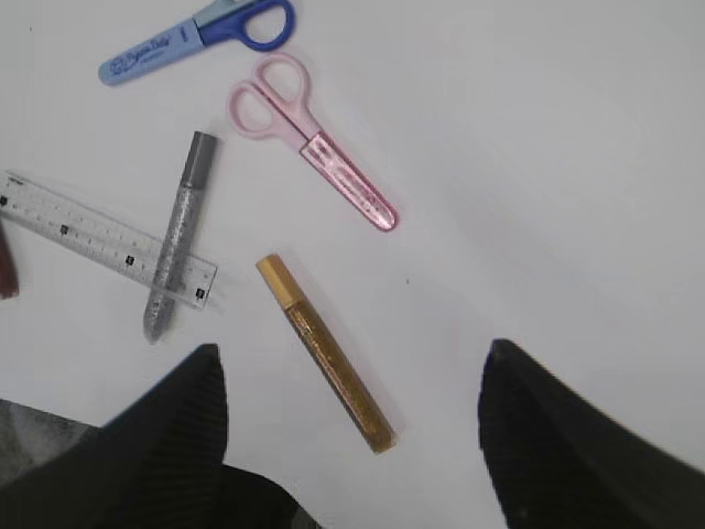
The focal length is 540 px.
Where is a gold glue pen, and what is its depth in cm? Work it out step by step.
Location: (324, 353)
Edges: (265, 257), (388, 448)
Span in the image = √((388 − 265)² + (448 − 257)²) = 227 px
True span ≈ 12.7 cm
Depth = focal length × true span / span in the image = 540 × 12.7 / 227 = 30.2 cm
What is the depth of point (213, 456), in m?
0.107
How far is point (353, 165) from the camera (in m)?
0.306
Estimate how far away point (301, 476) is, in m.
0.326
